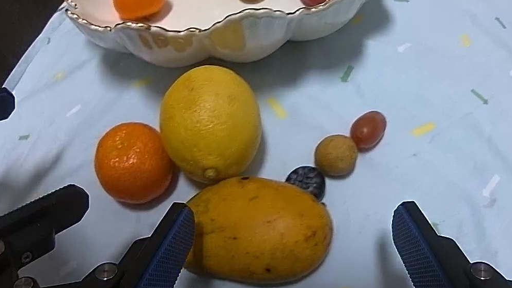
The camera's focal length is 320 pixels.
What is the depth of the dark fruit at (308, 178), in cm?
16.4
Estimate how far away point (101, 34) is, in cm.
16.7
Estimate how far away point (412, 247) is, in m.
0.09
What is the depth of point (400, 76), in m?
0.21
